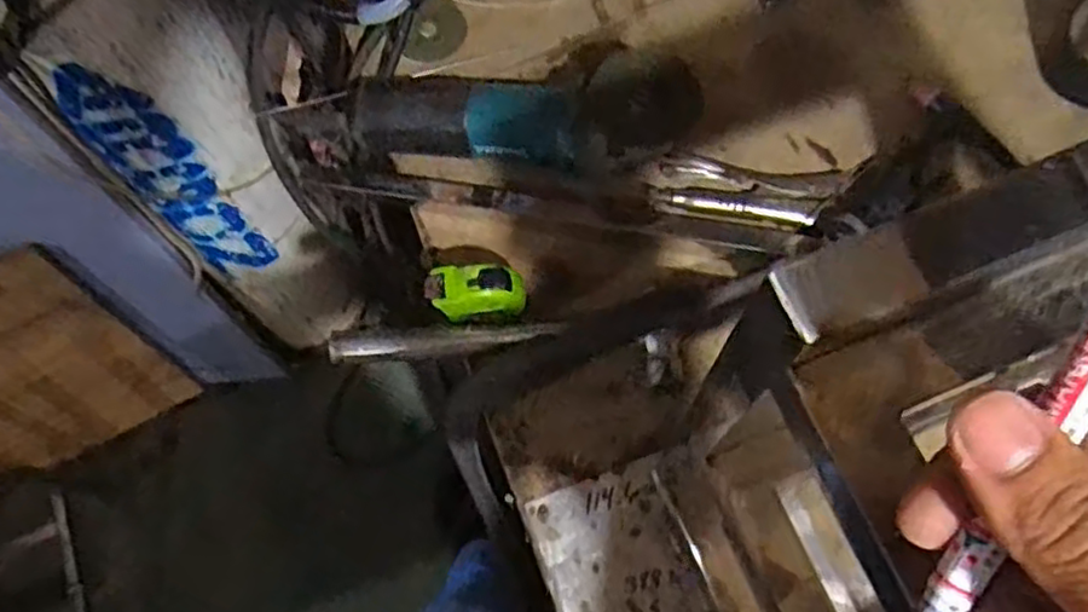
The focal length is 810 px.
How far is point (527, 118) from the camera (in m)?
0.616
